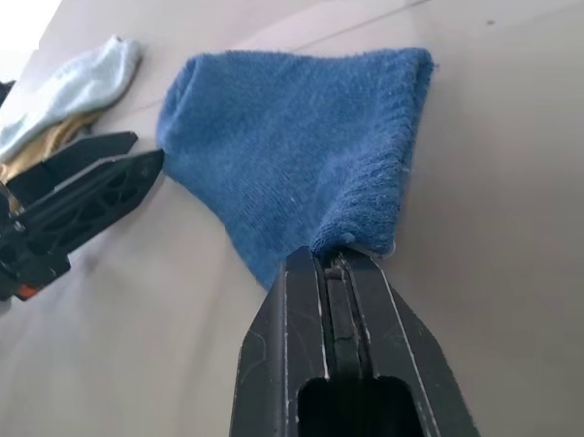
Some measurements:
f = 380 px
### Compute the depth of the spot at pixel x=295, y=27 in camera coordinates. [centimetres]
18.8

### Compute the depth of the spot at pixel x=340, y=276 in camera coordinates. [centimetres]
8.0

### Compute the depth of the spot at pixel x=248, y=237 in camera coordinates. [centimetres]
13.6

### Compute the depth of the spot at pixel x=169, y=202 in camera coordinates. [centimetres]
18.5

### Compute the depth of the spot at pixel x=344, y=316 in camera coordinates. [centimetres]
6.8

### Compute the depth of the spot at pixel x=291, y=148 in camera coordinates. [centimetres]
13.8

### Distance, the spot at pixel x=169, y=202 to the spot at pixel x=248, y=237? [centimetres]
6.7

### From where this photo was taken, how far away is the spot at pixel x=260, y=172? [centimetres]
14.2

